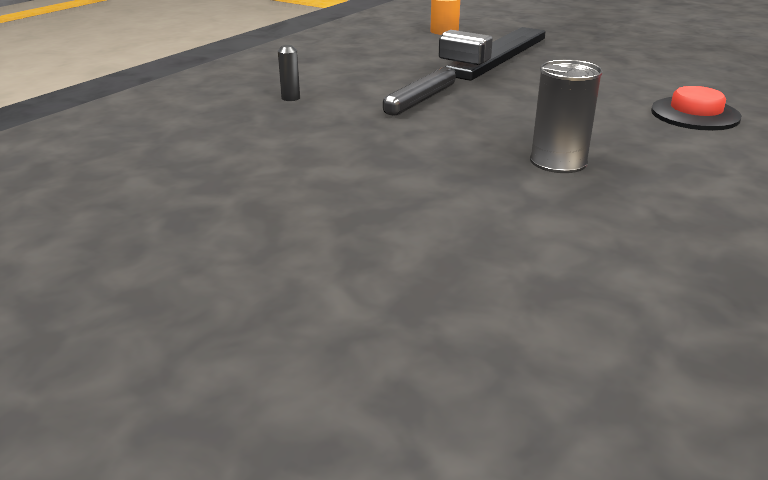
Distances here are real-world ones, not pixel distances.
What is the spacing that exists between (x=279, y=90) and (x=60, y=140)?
0.838ft

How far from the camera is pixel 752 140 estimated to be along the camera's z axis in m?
0.704

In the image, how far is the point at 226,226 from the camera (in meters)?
0.555

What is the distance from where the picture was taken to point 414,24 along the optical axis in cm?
112.1

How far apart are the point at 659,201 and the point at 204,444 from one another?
1.388 ft

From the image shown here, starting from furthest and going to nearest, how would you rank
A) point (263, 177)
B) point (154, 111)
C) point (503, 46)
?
point (503, 46), point (154, 111), point (263, 177)

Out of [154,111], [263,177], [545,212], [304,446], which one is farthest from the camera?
[154,111]

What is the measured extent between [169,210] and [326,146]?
0.181 m

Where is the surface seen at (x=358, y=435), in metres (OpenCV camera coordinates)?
(-0.013, 0.102, 0.364)

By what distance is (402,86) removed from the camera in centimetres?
85.3

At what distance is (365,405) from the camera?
1.255 feet

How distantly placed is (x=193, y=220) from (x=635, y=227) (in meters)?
0.354

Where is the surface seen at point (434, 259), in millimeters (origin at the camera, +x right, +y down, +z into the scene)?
(37, 14, 512)

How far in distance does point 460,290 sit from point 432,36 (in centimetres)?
67.4

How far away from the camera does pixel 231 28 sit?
181.89 inches

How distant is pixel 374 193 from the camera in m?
0.604

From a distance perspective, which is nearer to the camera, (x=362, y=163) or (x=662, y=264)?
(x=662, y=264)

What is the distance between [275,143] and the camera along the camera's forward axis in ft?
2.297

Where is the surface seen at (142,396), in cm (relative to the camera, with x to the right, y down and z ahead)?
(-13.5, 8.8, 38.9)

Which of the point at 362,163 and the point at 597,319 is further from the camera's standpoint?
the point at 362,163

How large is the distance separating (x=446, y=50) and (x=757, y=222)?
44.2 cm

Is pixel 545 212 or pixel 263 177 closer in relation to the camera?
pixel 545 212

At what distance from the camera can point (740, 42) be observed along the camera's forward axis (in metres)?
1.023
